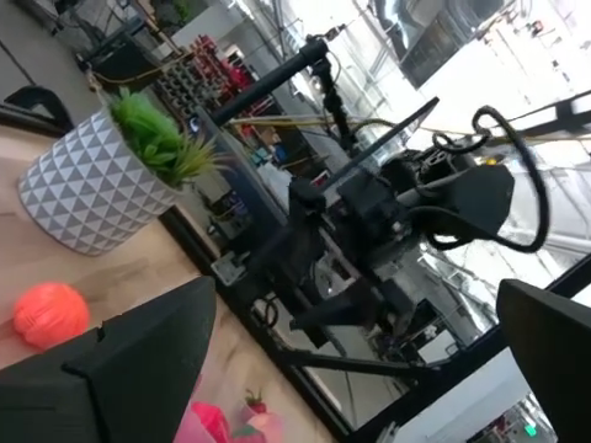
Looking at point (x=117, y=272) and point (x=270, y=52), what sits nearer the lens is point (x=117, y=272).
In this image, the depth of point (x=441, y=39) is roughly 419 cm.
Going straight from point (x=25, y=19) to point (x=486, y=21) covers 439 cm.
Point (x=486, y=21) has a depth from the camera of 358 cm.
